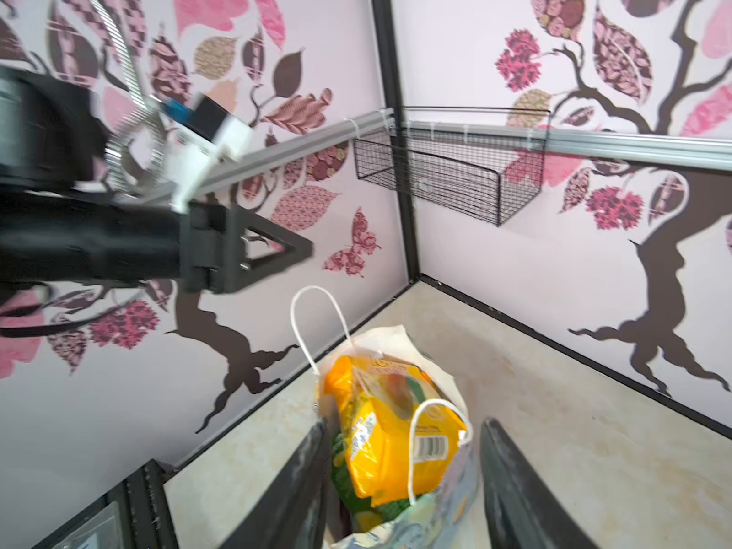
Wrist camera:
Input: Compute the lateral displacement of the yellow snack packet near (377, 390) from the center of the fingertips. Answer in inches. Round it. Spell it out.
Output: left one inch
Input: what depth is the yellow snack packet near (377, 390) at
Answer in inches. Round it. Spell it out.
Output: fourteen inches
